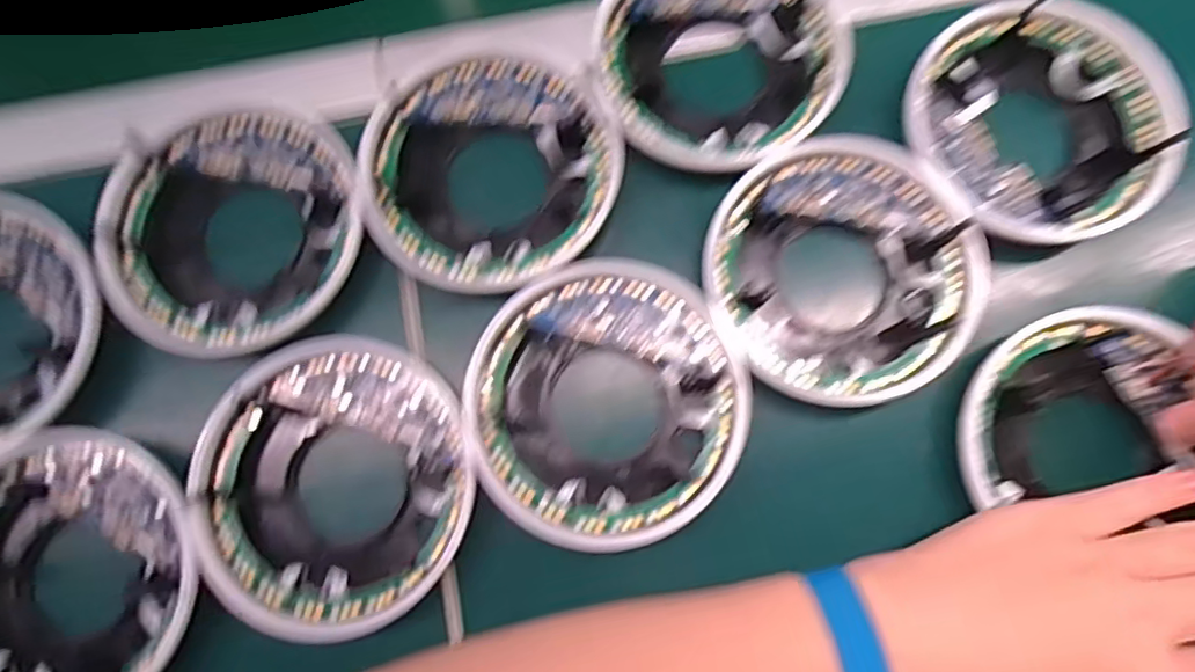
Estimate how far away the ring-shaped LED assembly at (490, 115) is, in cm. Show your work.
Edge pixels: (358, 170), (623, 170)
Physical size ~ 13.7 cm
Apparent size = 623 - 358 = 265 px
Focal length ~ 660 px
Distance from the camera = focal length * physical size / apparent size = 660 * 13.7 / 265 = 34.1 cm
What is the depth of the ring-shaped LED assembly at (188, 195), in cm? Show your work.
Edge pixels: (92, 231), (362, 231)
Physical size ~ 13.7 cm
Apparent size = 362 - 92 = 270 px
Distance from the camera = focal length * physical size / apparent size = 660 * 13.7 / 270 = 33.5 cm
